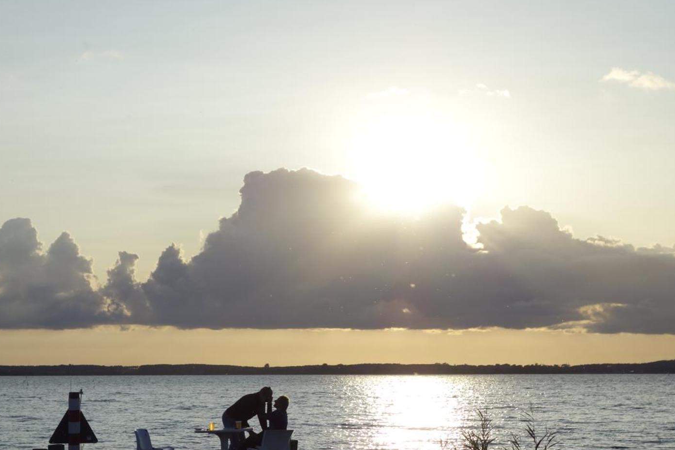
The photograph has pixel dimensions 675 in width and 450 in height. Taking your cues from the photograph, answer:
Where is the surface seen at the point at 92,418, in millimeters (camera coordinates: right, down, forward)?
(-18924, 14964, 77026)

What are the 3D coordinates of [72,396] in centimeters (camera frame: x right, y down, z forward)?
(-582, 378, 2196)

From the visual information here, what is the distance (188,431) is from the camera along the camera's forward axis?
184ft

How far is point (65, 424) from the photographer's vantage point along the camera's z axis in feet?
72.3

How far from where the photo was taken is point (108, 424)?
2631 inches

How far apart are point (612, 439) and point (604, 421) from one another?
20.2 m

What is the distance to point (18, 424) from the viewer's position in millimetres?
73199

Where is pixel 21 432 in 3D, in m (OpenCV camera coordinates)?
(-19.82, 13.02, 62.51)

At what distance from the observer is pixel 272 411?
2044 centimetres

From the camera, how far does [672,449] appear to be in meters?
50.3

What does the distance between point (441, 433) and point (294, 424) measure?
35.3 ft

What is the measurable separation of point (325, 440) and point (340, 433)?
6960 mm

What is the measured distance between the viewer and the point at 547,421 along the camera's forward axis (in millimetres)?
77540

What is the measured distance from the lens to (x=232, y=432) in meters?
20.0

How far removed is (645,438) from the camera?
194ft
